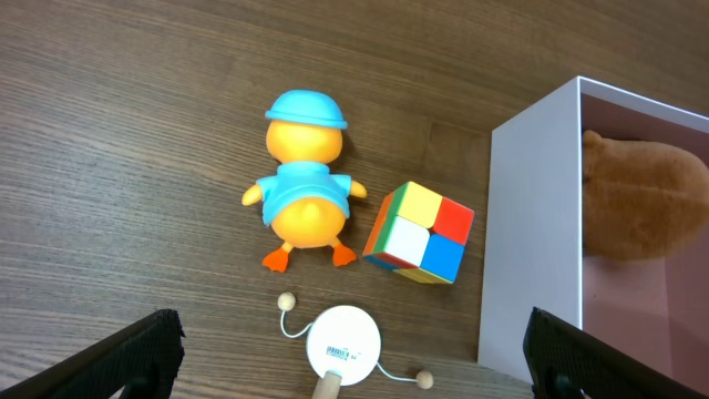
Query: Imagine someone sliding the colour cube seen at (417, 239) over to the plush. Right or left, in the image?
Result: right
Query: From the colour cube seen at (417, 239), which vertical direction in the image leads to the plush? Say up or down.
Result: up
